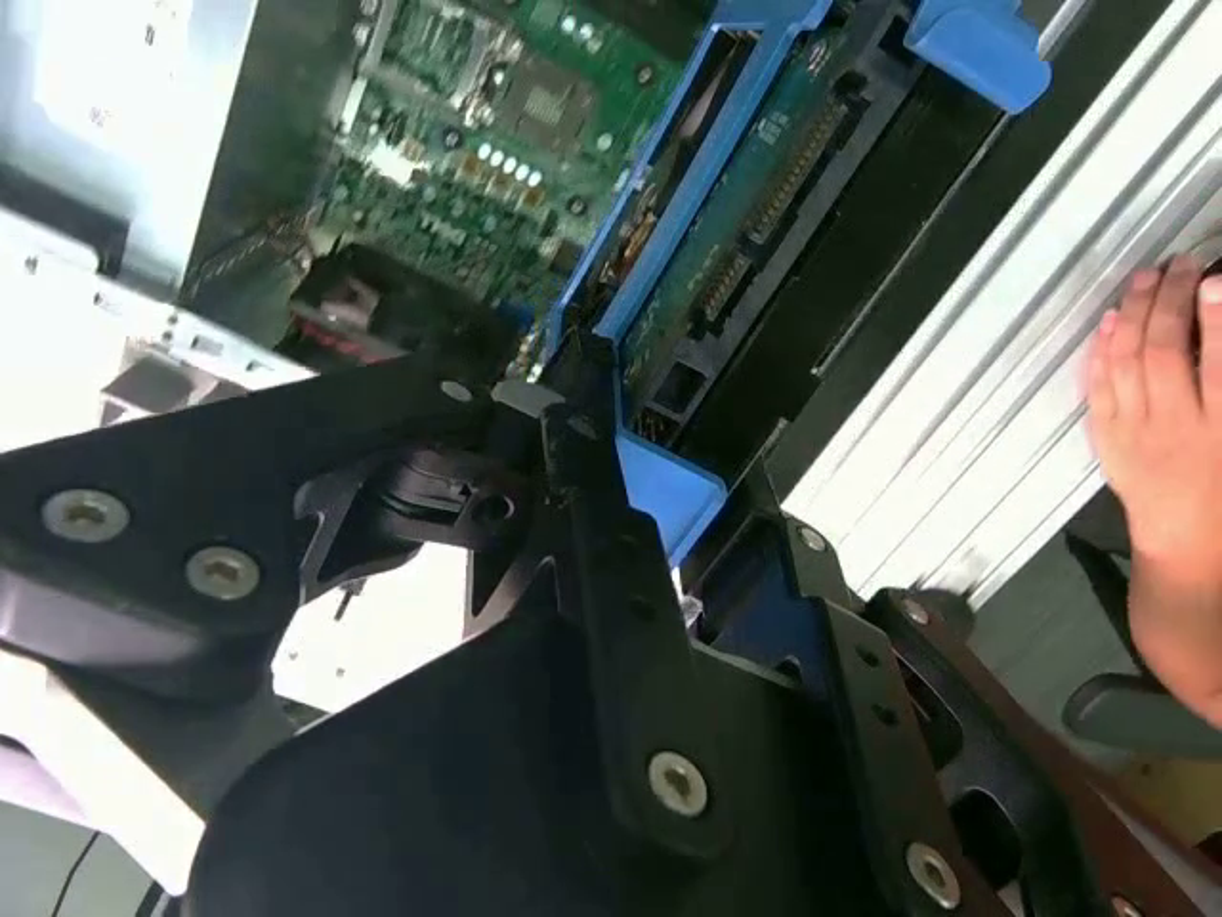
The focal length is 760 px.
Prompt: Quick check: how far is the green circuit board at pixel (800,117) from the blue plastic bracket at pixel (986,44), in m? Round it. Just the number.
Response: 0.03

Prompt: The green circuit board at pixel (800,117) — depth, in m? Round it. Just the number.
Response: 0.12

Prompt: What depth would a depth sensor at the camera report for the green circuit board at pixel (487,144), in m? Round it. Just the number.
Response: 0.40

